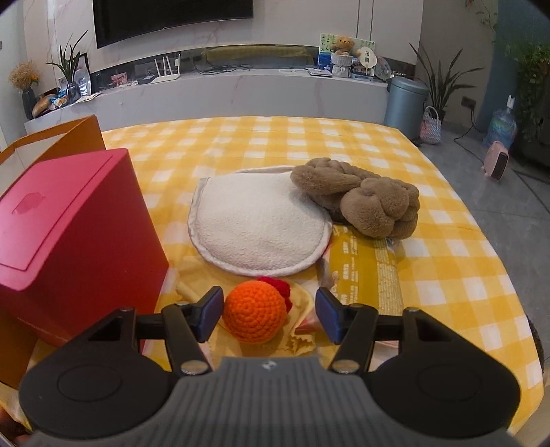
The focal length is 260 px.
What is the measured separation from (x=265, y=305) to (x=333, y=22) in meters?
1.828

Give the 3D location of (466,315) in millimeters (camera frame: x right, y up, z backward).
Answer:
(185, -80, -182)

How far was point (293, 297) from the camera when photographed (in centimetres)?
19.4

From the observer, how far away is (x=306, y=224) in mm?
218

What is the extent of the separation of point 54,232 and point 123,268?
0.062 metres

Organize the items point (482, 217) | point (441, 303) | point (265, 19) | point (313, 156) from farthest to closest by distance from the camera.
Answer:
1. point (265, 19)
2. point (482, 217)
3. point (313, 156)
4. point (441, 303)

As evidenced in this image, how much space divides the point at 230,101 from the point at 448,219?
1507 mm

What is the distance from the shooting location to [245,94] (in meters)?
1.424

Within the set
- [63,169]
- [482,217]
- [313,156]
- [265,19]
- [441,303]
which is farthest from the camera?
[265,19]

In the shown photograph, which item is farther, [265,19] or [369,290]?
[265,19]

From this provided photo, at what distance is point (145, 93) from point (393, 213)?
177.7cm

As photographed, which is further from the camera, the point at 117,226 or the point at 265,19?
the point at 265,19

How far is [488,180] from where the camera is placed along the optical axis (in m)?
1.144

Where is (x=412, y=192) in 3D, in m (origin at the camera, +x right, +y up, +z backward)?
(0.119, 0.033, -0.193)

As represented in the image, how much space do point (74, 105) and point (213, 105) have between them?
117.5 centimetres

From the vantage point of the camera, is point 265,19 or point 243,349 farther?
point 265,19

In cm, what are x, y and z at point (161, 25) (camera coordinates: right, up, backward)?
(-72.5, 135.9, -116.7)

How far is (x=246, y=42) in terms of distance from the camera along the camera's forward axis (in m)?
1.368

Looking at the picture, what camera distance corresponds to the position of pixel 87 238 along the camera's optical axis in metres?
0.111

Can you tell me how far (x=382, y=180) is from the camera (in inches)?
7.84

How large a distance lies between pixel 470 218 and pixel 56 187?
0.443m

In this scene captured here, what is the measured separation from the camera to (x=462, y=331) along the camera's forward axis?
172mm

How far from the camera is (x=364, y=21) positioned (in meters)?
1.191
